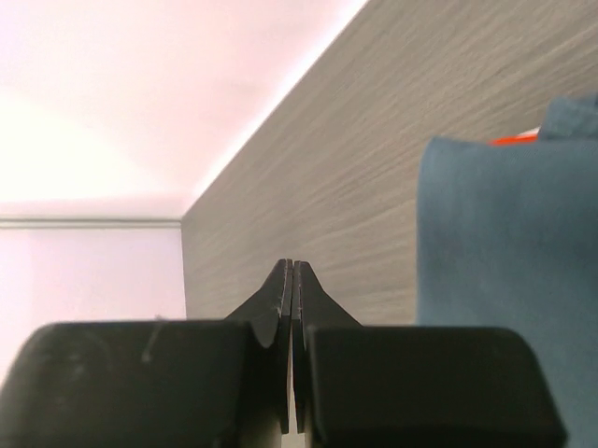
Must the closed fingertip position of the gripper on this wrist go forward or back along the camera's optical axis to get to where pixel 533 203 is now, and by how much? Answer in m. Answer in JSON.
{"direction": "back", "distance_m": 0.031}

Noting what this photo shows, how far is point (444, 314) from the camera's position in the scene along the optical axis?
154 mm

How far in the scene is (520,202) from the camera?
4.80 inches

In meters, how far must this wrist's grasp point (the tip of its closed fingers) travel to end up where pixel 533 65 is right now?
0.19

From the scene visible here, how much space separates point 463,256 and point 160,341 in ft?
0.44

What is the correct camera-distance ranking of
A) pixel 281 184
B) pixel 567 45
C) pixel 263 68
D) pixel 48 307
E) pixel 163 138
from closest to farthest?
pixel 567 45 → pixel 263 68 → pixel 281 184 → pixel 163 138 → pixel 48 307

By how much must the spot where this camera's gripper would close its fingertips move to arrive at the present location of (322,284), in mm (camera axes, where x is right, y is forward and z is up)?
(28, 256, -49)

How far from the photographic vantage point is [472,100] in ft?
0.81

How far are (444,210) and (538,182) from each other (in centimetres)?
3.6

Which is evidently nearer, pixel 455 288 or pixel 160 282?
pixel 455 288

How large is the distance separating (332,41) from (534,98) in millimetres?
239

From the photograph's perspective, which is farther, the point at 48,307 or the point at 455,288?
the point at 48,307

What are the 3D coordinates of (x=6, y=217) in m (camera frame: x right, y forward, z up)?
(-0.701, 0.862, 0.013)

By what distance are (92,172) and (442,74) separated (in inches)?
25.80

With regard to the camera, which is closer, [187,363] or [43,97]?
[187,363]

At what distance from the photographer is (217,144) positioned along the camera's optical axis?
2.069ft

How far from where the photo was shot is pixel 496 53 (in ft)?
0.76

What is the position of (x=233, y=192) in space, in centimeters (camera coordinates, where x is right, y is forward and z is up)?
(-12.0, 65.4, 5.5)

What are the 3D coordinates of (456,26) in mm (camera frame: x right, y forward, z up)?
(111, 258, 140)

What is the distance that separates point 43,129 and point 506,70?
0.58 m

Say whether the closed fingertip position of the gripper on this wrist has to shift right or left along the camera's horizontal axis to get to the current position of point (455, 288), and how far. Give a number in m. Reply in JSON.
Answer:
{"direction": "right", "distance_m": 0.066}

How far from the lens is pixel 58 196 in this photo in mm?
791

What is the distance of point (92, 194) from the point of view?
0.81 meters

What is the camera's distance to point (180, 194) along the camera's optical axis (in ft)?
2.84

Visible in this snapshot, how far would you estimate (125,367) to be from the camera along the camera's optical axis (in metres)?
0.03

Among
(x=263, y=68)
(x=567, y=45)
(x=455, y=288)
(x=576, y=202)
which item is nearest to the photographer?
(x=576, y=202)

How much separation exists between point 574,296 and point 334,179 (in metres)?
0.29
